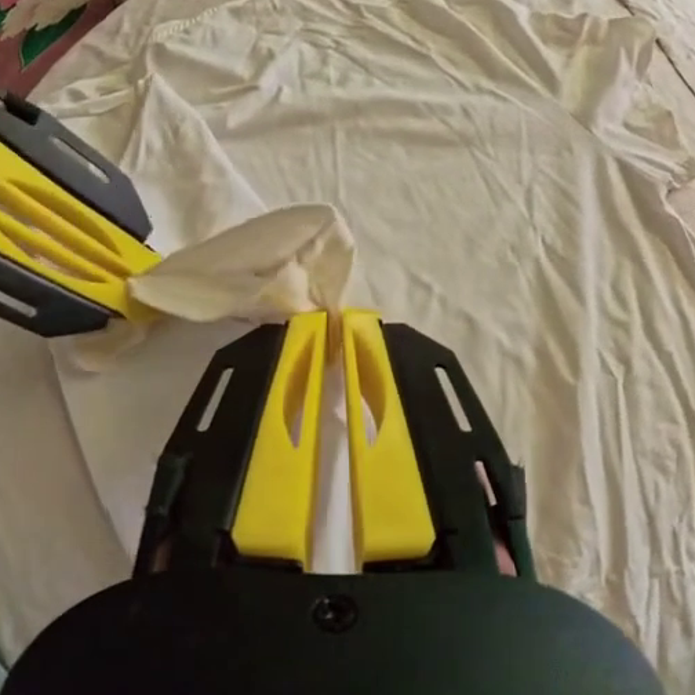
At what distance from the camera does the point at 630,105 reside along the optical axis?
0.24 metres

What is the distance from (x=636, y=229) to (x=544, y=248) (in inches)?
3.21

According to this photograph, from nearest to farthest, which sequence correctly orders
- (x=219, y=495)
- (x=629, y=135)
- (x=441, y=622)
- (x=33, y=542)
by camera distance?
(x=441, y=622)
(x=219, y=495)
(x=33, y=542)
(x=629, y=135)

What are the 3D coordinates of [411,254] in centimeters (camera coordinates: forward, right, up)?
(21.2, 3.6, 5.2)

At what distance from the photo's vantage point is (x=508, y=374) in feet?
0.65

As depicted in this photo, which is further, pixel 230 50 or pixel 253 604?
pixel 230 50

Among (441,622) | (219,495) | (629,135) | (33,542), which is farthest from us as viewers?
(629,135)

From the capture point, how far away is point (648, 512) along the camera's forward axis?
18.3 cm

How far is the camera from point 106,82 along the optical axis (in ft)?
0.79

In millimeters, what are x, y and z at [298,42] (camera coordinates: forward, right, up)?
(240, -36, 235)

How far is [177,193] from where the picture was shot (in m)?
0.22

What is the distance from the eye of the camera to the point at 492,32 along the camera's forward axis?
24.2cm

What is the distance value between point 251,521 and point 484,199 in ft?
0.72

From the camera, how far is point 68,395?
198mm

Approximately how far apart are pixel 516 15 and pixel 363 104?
0.18 m

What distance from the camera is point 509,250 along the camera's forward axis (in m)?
0.21

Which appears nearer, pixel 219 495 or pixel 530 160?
pixel 219 495

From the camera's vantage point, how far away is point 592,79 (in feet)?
0.75

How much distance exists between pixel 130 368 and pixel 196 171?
13.0 centimetres

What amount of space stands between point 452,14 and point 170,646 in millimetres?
391

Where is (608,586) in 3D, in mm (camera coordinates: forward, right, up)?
(176, 156, -145)

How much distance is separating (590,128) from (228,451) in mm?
310

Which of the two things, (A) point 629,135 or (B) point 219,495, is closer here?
(B) point 219,495
